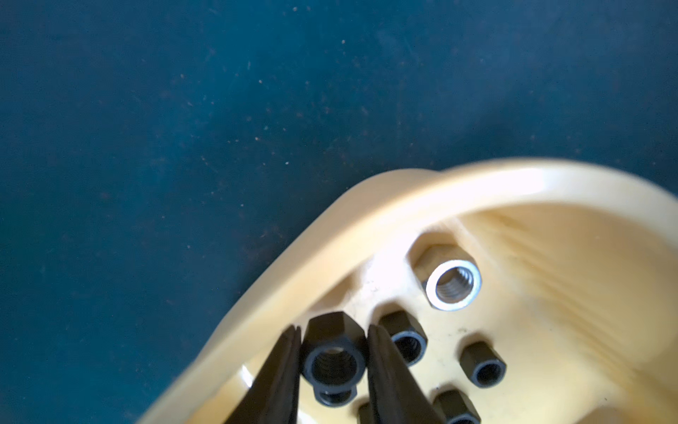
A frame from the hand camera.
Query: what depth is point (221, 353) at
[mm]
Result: 65 millimeters.
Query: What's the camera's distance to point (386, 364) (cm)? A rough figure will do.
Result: Roughly 7 centimeters from the viewpoint.
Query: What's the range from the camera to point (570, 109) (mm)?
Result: I'd say 96 millimeters.
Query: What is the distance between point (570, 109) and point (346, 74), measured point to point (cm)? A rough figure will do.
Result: It comes to 9 centimeters.
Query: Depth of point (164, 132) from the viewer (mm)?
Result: 90 millimeters, roughly.
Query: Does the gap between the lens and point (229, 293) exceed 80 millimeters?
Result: yep
